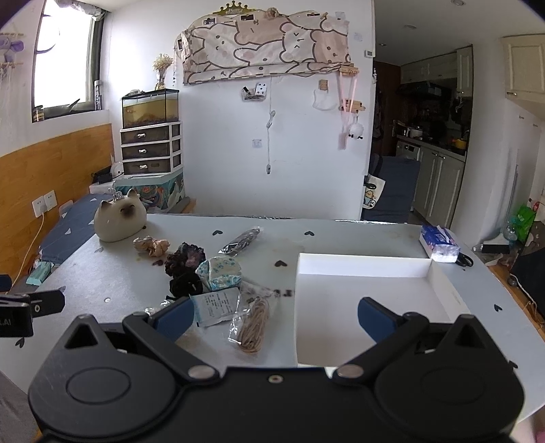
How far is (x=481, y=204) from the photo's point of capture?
1.53 metres

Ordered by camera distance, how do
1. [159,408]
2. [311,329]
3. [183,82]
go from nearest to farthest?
1. [159,408]
2. [311,329]
3. [183,82]

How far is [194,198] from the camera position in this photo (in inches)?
63.64

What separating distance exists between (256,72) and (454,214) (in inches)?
79.07

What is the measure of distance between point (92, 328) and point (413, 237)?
80.7 cm

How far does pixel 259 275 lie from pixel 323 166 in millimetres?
1121

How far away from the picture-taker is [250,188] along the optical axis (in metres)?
1.57

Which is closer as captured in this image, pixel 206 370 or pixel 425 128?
pixel 206 370

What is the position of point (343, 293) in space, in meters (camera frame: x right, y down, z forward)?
(0.131, 0.114, 0.485)

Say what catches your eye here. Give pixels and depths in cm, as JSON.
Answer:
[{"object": "white tray", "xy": [368, 290], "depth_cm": 49.3}]

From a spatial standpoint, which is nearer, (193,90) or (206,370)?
(206,370)

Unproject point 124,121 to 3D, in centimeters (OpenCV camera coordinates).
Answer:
(-89.6, -67.5, 117.4)

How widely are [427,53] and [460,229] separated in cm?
197.0

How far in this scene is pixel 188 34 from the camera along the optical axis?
1.08 metres

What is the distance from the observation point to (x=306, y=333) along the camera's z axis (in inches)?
15.57

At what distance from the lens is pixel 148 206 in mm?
1185

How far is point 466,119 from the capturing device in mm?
1681

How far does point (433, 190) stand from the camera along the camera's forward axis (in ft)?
7.49
